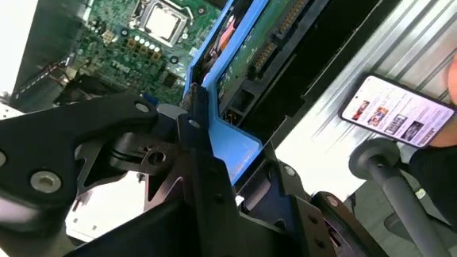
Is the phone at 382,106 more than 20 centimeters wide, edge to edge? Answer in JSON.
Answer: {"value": false}
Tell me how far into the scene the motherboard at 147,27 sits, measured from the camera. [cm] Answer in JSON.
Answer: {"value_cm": 40.9}
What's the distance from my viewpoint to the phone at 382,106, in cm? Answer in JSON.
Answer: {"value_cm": 46.4}
